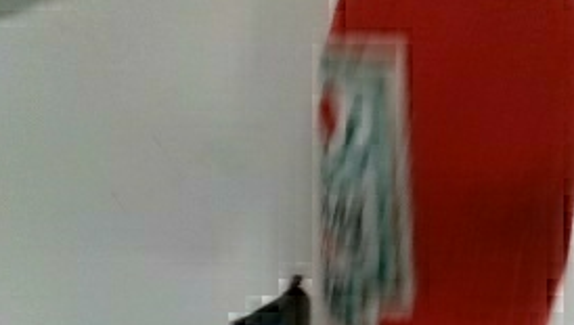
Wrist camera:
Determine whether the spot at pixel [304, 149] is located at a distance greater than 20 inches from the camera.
no

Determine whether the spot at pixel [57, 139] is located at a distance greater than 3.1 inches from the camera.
yes

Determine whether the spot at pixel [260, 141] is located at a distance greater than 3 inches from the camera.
yes

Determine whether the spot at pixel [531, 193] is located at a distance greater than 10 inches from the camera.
no

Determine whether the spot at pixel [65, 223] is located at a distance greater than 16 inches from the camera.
no

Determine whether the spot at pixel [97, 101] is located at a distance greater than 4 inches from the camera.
yes

